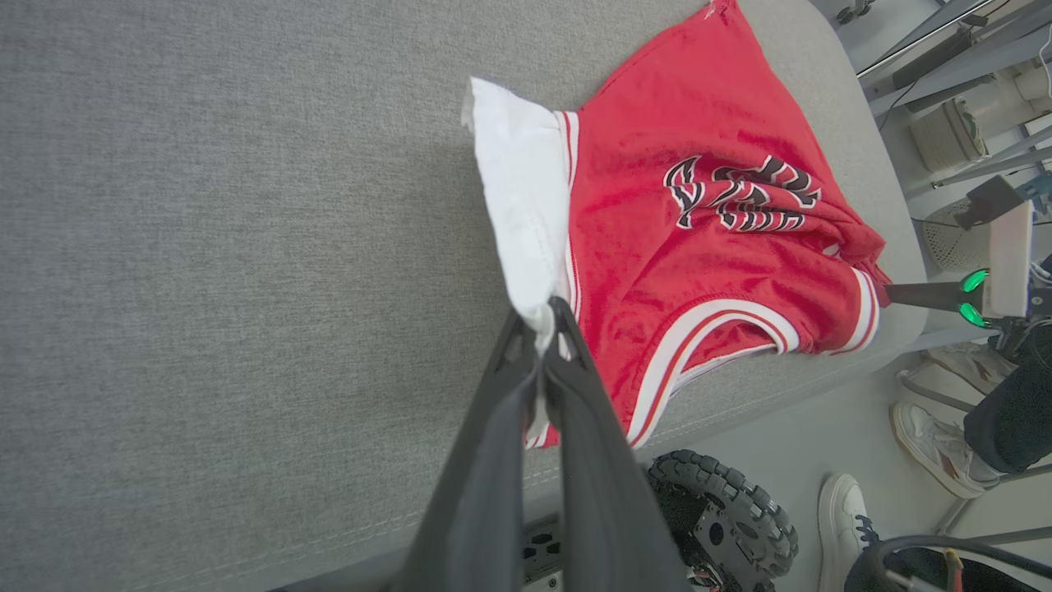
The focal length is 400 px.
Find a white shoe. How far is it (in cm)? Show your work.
Position in the image: (845, 527)
Endpoints: (819, 532), (875, 532)
Size in pixels = 875 − 819 = 56 px
Real size ≈ 10.5 cm
Distance = focal length × real size ÷ size in pixels = 400 × 10.5 ÷ 56 = 75.0 cm
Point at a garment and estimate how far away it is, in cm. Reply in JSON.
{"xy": [721, 253], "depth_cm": 25.9}
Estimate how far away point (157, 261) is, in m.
0.14
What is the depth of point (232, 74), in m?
0.16
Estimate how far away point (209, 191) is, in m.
0.15
